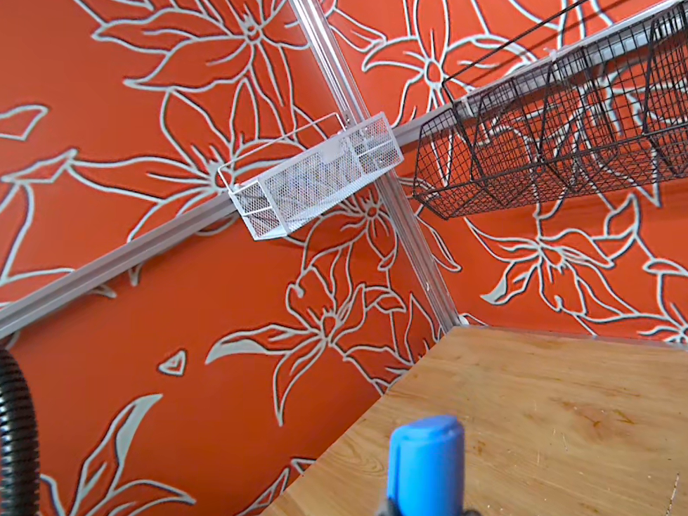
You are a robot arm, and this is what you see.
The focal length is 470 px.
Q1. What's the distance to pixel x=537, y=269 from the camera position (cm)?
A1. About 76.7 centimeters.

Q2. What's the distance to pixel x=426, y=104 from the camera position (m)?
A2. About 0.790 meters.

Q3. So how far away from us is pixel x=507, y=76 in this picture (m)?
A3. About 0.634 meters.

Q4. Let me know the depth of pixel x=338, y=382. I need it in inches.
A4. About 35.9 inches.

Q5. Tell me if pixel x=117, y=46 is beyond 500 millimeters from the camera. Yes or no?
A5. Yes.

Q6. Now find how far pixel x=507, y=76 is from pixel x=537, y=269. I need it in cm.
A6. About 30.7 centimeters.

